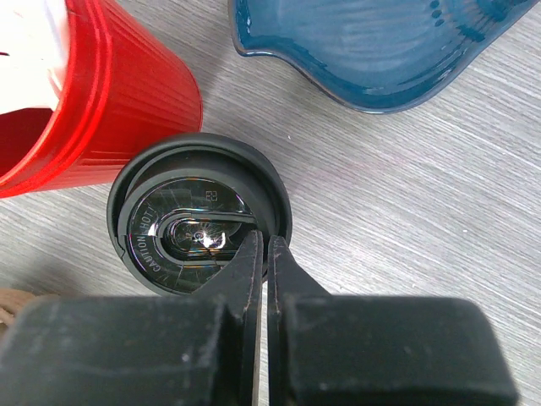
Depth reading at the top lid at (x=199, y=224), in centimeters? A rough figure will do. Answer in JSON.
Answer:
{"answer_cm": 15}
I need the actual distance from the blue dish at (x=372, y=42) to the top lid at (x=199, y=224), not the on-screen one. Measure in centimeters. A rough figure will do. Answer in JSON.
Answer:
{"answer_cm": 18}
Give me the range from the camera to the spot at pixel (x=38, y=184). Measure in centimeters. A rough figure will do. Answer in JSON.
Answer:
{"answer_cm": 12}
